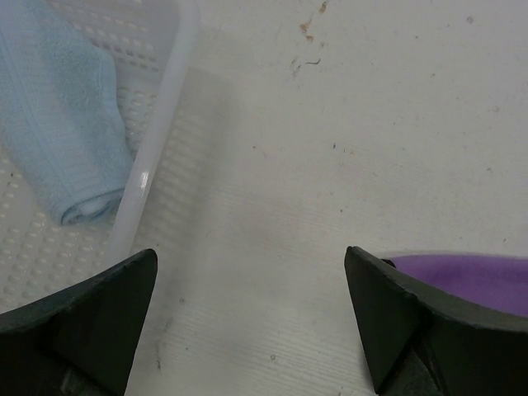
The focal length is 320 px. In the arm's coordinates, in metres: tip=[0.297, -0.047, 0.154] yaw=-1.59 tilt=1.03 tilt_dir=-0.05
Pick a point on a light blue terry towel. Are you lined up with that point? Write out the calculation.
Light blue terry towel: at (61, 123)
Going straight down, the gripper lands at: (251, 258)
Gap right in the picture: about -0.134 m
Gap up in the picture: about 0.091 m
Picture right, in the arm's axes = (cos(yaw), sin(yaw)) = (cos(-1.59), sin(-1.59)) = (-0.019, -1.000)
Picture up, in the arm's axes = (-sin(yaw), cos(yaw)) = (1.000, -0.019)
Move = gap right * picture right + gap up * picture up = -0.134 * (-0.019, -1.000) + 0.091 * (1.000, -0.019) = (0.094, 0.132) m
New position = tip + move = (0.297, -0.047) + (0.094, 0.132) = (0.391, 0.085) m
Length of the move = sqrt(0.094^2 + 0.132^2) = 0.162 m
Lined up (within 0.02 m)? 0.162 >= 0.02, so no
